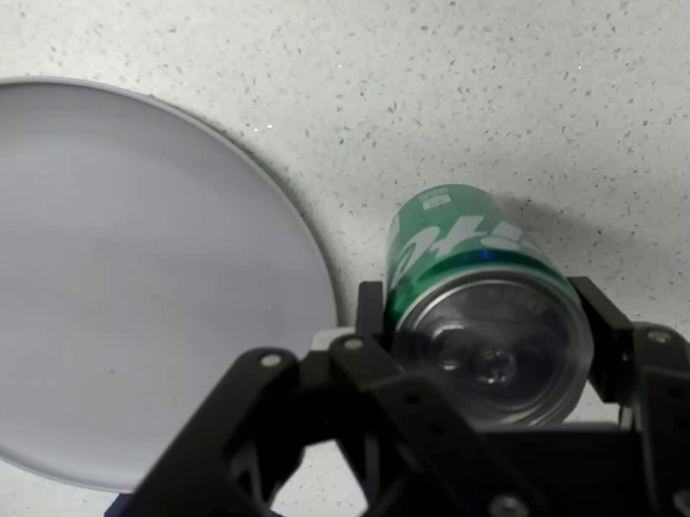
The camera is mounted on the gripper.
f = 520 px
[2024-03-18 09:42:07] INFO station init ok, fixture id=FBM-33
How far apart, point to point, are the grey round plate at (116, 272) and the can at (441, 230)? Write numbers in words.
Twenty-one centimetres

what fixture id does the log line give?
the fixture id is FBM-33.

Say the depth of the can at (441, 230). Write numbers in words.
Sixteen centimetres

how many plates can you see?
just one

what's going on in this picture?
a black gripper is holding a green drink can over a speckled white surface, next to a round grey plate.

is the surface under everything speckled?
yes, it's a pale surface with little dark specks all over it.

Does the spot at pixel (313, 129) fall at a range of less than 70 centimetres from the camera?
Yes

